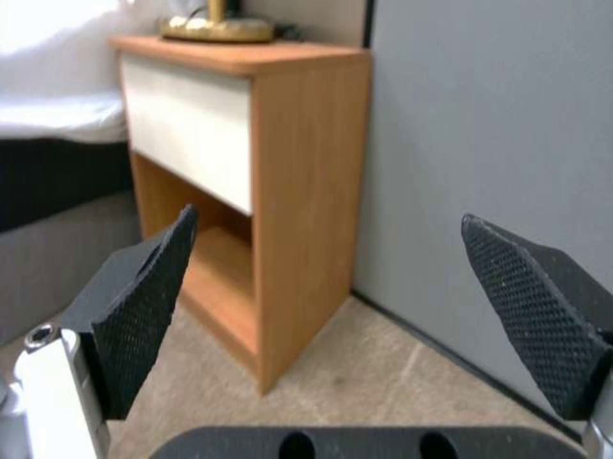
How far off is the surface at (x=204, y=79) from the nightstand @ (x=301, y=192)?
That's roughly 19.9 cm.

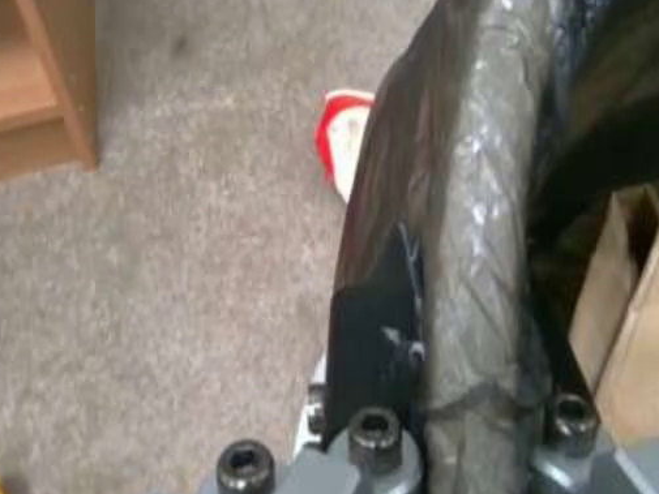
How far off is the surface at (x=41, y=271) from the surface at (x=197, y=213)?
That's roughly 14.7 cm.

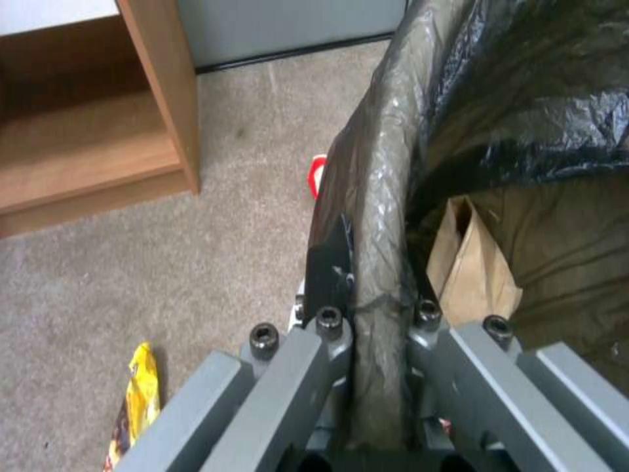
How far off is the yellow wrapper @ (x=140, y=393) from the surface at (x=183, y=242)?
That's roughly 21.7 cm.

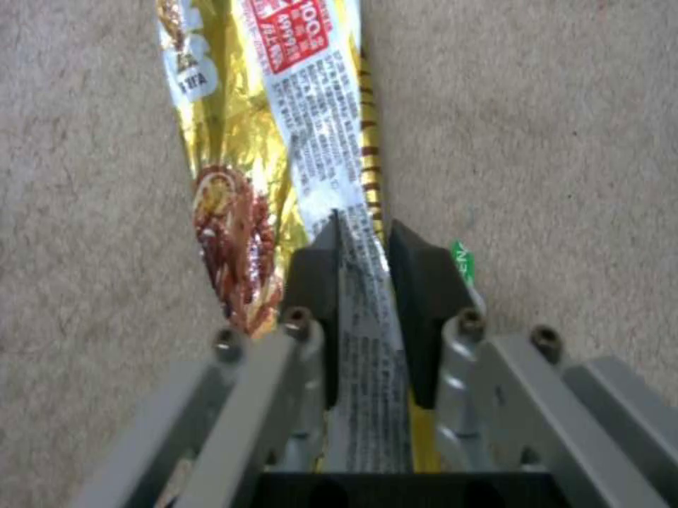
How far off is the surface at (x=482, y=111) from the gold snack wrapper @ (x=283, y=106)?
That's roughly 8.5 cm.

